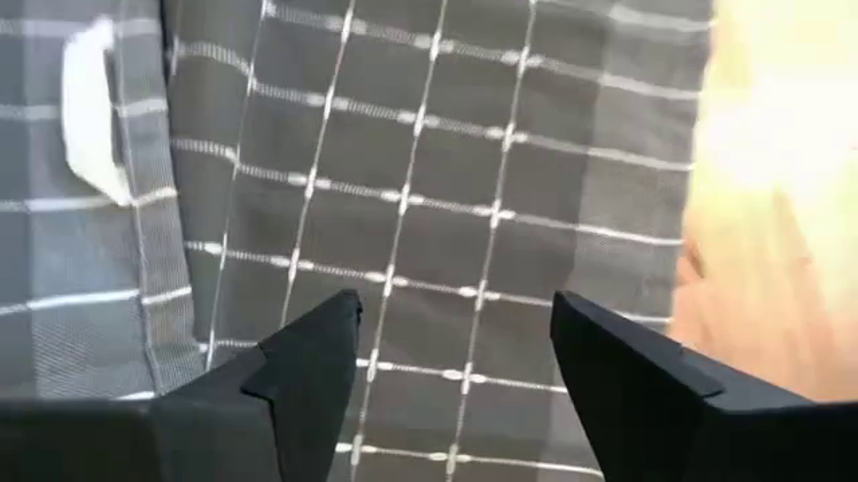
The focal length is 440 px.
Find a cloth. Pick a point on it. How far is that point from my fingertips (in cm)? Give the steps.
Where the fingertips would meet: at (471, 316), depth ≈ 10.9 cm
Cloth: at (433, 145), depth ≈ 16.2 cm
Ahead = object depth − fingertip depth = 16.2 − 10.9 = 5.3 cm
Right of the fingertips ≈ -0.9 cm
Down from the fingertips ≈ -5.5 cm
Straight-line distance = √(ahead² + right² + down²) = √(5.3² + (-0.9)² + (-5.5)²) = 7.7 cm
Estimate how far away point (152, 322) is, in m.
0.149
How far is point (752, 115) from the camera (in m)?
0.174
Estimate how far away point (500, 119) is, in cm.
16.5
